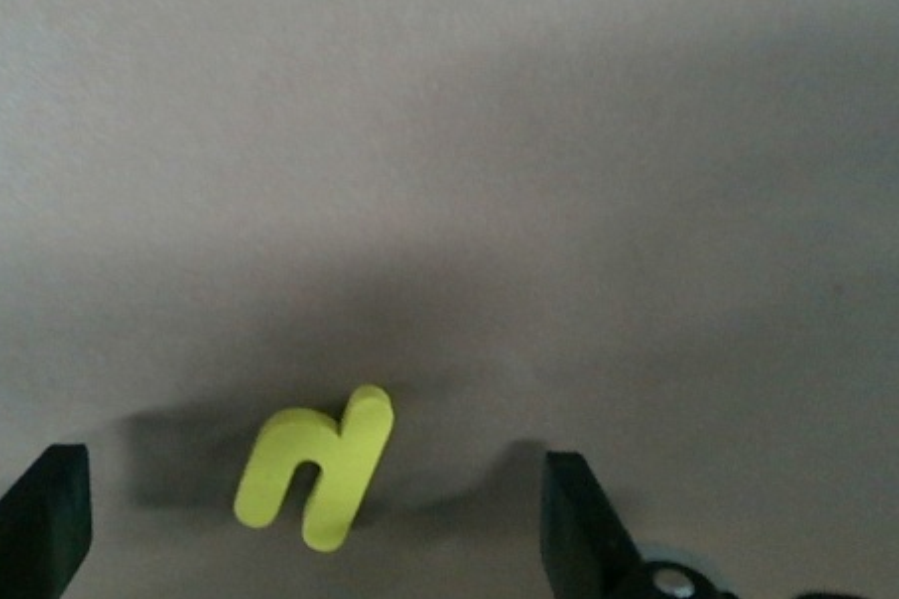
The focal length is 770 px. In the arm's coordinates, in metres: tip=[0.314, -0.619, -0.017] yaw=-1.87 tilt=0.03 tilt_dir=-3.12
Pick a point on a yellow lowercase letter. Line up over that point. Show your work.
Yellow lowercase letter: pixel (346, 469)
Spot straight below the gripper: (317, 487)
Error right in the image ≈ 0.007 m
Error up in the image ≈ 0.013 m
Image right, in the arm's axes = (cos(yaw), sin(yaw)) = (cos(-1.87), sin(-1.87)) = (-0.295, -0.956)
Image up, in the arm's axes = (-sin(yaw), cos(yaw)) = (0.956, -0.295)
Move = error right * image right + error up * image up = 0.007 * (-0.295, -0.956) + 0.013 * (0.956, -0.295) = (0.010, -0.011) m
Goal = tip + move = (0.314, -0.619) + (0.010, -0.011) = (0.324, -0.630) m
Length of the move = sqrt(0.010^2 + (-0.011)^2) = 0.015 m
Already lined up (within 0.02 m)? 0.015 < 0.02, so yes
